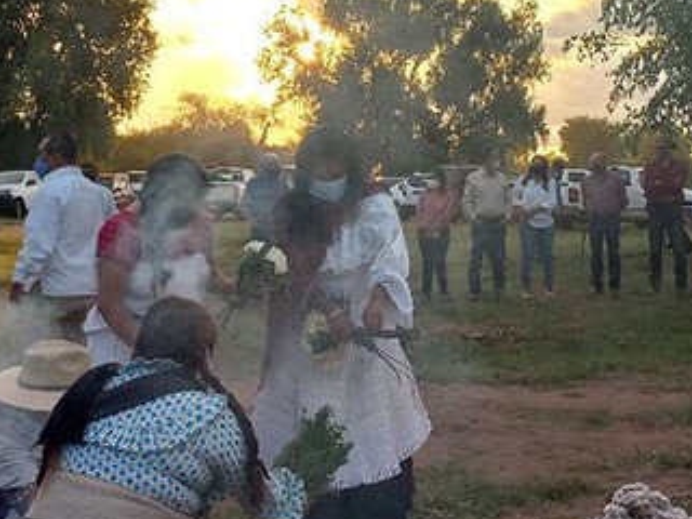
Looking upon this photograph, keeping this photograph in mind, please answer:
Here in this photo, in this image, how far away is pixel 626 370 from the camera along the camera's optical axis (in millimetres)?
13358

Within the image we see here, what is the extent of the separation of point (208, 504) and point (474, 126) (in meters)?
67.2

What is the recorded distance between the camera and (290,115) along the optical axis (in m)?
44.2

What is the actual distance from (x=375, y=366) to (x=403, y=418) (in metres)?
0.28

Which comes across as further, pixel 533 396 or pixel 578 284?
pixel 578 284

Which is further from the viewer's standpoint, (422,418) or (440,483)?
(440,483)

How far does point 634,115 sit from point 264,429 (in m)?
14.6

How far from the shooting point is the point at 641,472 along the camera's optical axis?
8.97m

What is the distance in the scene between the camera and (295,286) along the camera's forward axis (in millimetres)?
7026

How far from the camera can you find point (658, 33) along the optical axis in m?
19.9

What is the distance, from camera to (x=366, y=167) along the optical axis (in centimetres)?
714

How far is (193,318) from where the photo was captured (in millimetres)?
5107

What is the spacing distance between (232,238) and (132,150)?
40347mm

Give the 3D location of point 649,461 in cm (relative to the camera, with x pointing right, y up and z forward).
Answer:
(186, -124, 926)

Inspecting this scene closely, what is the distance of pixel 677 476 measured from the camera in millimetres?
8853

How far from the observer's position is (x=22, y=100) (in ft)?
162

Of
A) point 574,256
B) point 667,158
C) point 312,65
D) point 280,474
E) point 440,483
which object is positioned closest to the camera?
point 280,474

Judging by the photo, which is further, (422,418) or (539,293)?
(539,293)

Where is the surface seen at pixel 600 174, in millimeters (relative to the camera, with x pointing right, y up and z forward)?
(3333, 1118, 19865)

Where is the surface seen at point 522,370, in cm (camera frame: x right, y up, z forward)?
(158, -99, 1356)

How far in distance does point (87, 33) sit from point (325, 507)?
4435 centimetres

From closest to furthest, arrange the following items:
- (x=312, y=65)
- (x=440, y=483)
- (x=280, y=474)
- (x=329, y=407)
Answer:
(x=280, y=474) < (x=329, y=407) < (x=440, y=483) < (x=312, y=65)

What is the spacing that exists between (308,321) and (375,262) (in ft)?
1.35
